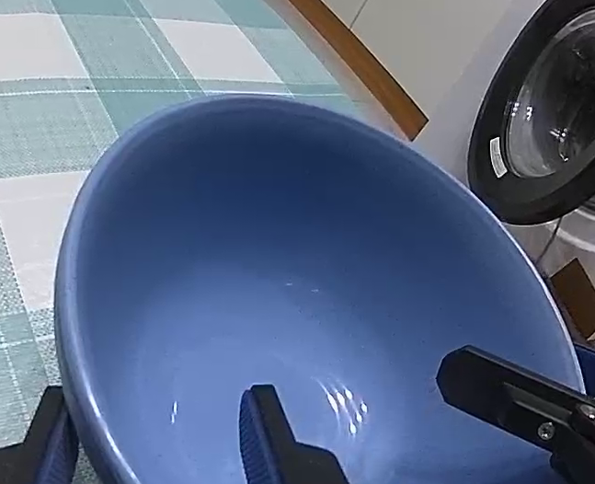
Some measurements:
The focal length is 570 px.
Prompt: Report the depth value at the spot at <358, 83>.
[1] 280.9cm [2] 152.9cm
Response: [2] 152.9cm

Prompt: Are the camera and the blue bowl at <314, 306> separated by more than 35cm?
[1] No [2] Yes
Response: [1] No

Prompt: The spot at <364, 186> and the spot at <211, 46>: which one is nearer to the camera?
[1] the spot at <211, 46> [2] the spot at <364, 186>
Response: [2] the spot at <364, 186>

